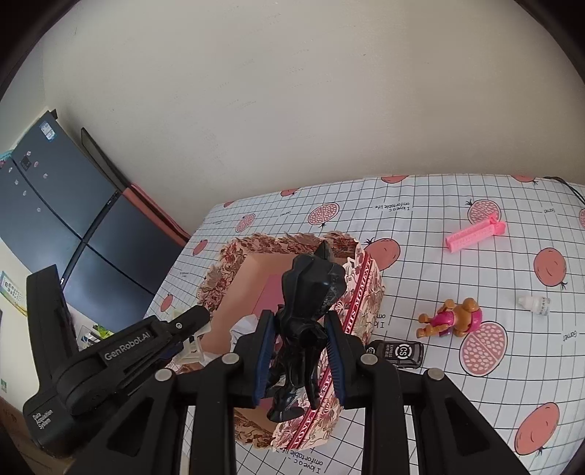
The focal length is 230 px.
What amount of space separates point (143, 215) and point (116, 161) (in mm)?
463

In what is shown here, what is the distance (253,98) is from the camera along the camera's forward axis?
1.502 feet

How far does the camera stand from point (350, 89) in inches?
13.95

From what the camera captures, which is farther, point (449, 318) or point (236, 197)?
point (236, 197)

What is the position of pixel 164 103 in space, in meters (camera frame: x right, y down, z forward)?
(-0.464, -0.539, 0.545)

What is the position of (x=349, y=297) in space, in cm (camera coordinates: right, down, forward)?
(5.2, 3.9, 21.6)

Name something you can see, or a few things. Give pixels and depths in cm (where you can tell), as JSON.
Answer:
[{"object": "small white bottle", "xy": [534, 303]}, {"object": "pomegranate-print tablecloth", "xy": [439, 205], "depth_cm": 32.7}, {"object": "pink comb-like stick", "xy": [475, 234], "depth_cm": 24.1}]

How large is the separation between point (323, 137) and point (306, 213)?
0.653 feet

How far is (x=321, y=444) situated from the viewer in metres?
0.209

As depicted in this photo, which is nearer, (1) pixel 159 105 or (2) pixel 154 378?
(2) pixel 154 378

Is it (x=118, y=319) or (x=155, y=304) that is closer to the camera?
(x=155, y=304)

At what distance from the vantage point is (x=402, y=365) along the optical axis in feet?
0.704

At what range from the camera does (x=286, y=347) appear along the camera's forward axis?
0.369 feet

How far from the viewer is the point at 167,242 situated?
57.87 inches

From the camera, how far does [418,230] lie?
32.4 centimetres

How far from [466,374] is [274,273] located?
1.175 ft

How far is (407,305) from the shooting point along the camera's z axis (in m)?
0.269

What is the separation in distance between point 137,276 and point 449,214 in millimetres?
1663
